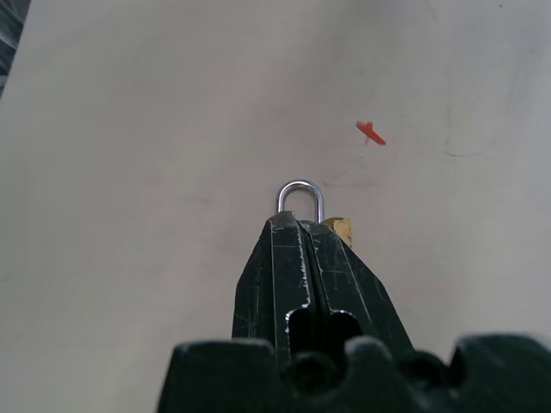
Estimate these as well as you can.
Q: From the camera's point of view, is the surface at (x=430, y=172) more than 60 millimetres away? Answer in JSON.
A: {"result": true}
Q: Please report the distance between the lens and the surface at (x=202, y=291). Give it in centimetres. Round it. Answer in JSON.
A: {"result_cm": 12}
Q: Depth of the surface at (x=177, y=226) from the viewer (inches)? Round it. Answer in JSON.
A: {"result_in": 5}
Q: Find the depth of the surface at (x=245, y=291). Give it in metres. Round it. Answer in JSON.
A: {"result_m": 0.07}
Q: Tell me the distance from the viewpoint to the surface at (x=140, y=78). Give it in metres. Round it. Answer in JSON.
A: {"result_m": 0.16}
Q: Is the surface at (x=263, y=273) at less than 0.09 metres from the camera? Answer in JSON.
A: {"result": true}
